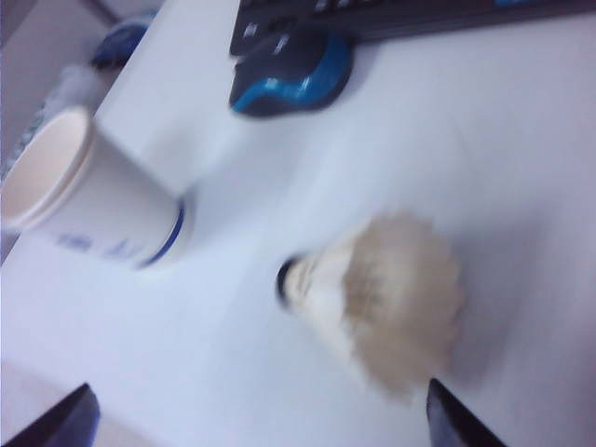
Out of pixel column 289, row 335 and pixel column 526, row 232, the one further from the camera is pixel column 289, row 335.
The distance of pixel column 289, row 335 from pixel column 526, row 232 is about 115 millimeters.
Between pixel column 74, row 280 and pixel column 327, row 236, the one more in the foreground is pixel column 327, row 236.
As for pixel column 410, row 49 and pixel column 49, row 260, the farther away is pixel column 49, row 260.
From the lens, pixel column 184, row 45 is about 432 millimeters away.
